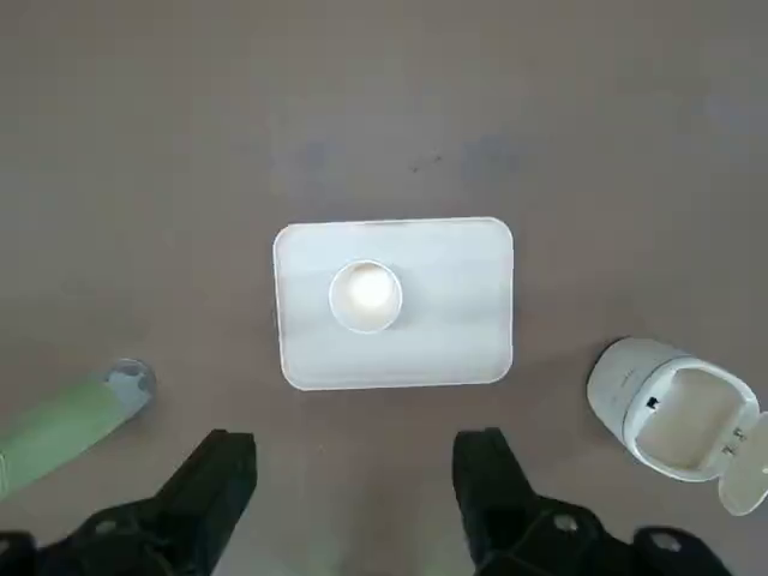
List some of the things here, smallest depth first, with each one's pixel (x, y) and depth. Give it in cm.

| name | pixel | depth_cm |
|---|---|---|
| green bottle | [53, 433] | 46.2 |
| white container with lid | [682, 415] | 52.9 |
| small white cup | [365, 297] | 60.1 |
| white rectangular tray | [454, 325] | 60.7 |

